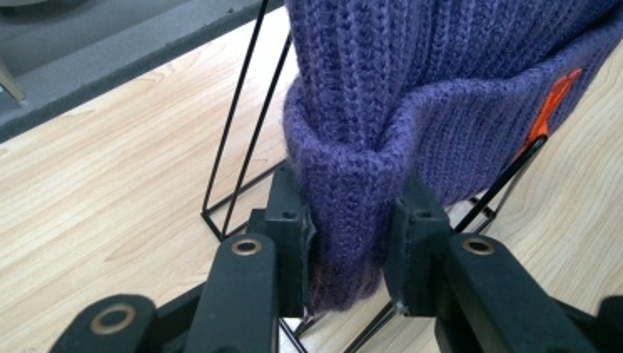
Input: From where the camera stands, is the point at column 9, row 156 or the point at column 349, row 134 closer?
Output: the point at column 349, row 134
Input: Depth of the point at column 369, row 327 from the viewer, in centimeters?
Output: approx. 26.1 cm
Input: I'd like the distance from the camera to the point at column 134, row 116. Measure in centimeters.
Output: approx. 36.7 cm
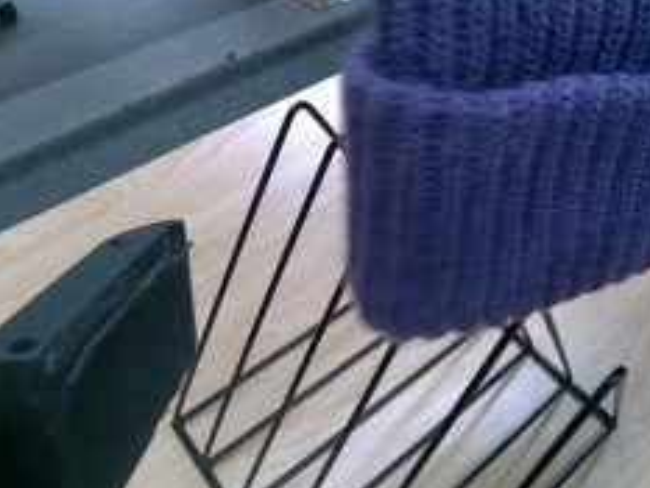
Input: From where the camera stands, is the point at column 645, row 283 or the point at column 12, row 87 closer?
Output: the point at column 645, row 283
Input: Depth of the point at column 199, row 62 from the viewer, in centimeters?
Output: approx. 155.3 cm
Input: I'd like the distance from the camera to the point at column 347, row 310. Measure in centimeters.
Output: approx. 38.6 cm
